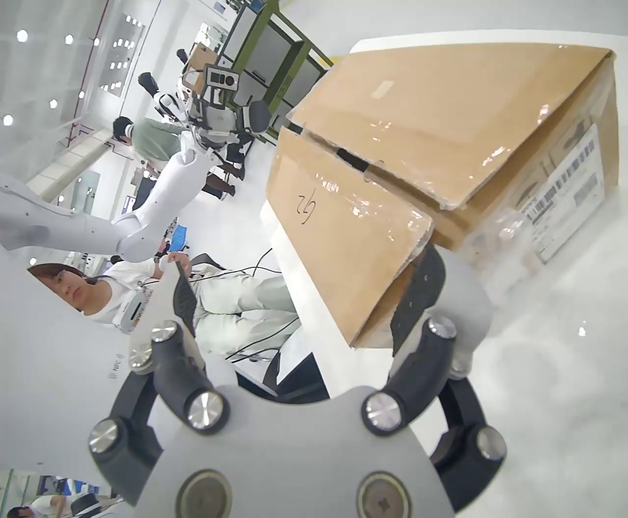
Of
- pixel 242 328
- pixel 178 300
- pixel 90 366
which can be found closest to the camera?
pixel 178 300

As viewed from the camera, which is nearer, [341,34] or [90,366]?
[90,366]

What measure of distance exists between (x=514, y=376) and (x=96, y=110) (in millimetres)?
7905

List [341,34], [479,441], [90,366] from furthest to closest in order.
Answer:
[341,34]
[90,366]
[479,441]

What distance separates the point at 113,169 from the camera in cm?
499.3

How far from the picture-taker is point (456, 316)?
0.07 meters

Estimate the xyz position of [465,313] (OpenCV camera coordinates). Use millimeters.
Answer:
(53, 21, 74)

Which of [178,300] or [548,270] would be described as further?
[548,270]

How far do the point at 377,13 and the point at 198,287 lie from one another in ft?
7.82

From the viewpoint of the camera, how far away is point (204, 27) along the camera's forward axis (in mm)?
4885

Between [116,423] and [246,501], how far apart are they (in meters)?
0.04

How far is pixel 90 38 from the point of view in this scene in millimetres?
4405

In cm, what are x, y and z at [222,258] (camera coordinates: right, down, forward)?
(-99.4, 9.3, 286.1)

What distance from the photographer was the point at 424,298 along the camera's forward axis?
8.4 cm

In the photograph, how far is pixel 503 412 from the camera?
0.21 metres

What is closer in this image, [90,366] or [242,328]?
[90,366]

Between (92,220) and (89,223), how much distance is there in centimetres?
1.2

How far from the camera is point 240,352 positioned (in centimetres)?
89.7

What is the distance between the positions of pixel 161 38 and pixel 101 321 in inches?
261.69

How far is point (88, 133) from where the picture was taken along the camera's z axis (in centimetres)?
519.2

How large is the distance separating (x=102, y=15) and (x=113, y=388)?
7.54 m

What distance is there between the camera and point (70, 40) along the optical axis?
4.00m

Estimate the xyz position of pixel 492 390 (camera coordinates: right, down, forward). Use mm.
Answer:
(196, 144, 223)
